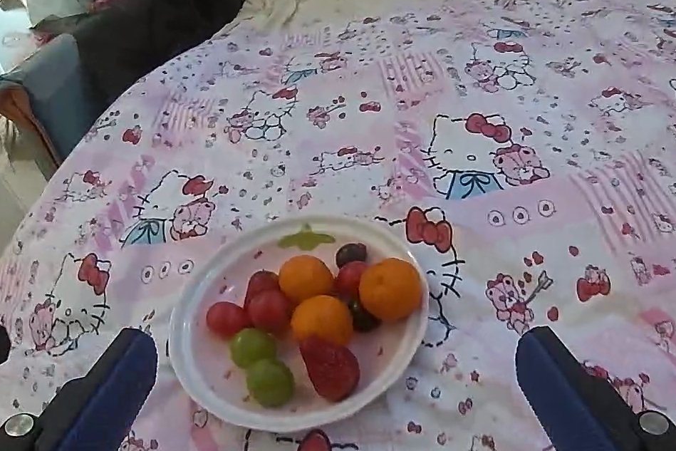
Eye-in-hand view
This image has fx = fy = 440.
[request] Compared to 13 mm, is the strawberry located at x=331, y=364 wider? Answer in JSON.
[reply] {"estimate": true}
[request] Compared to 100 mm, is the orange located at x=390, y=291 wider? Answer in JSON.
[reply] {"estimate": false}
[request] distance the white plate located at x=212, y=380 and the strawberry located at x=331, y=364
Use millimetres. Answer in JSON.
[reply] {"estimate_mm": 95}
